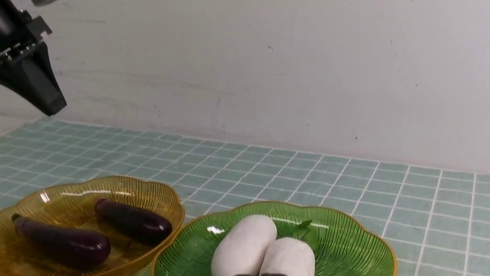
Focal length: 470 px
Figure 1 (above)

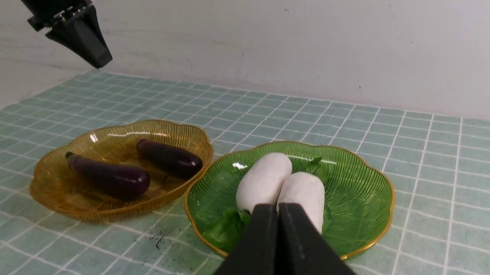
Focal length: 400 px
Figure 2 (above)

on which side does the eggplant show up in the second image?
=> left
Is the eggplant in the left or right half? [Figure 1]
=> left
